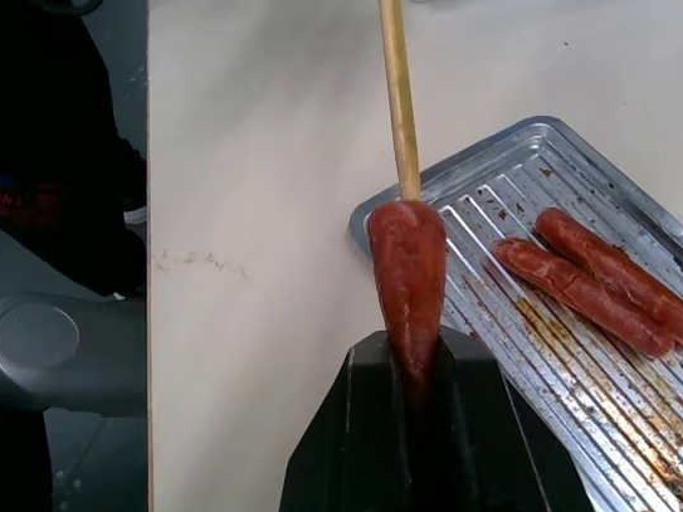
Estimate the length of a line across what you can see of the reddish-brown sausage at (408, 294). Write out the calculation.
True size ~ 1.2 cm
Edges: (379, 297), (443, 292)
Apparent size = sqrt((443 - 379)**2 + (297 - 292)**2) = 64 px
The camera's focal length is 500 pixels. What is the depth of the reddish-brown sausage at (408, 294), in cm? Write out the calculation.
Distance = focal length * true size / apparent size = 500 * 1.2 / 64 = 9.4 cm
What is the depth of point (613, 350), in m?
0.23
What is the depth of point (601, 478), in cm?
20.7
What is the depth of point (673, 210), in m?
0.26
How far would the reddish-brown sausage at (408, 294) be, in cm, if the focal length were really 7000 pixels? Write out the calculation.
Distance = focal length * true size / apparent size = 7000 * 1.2 / 64 = 131.2 cm
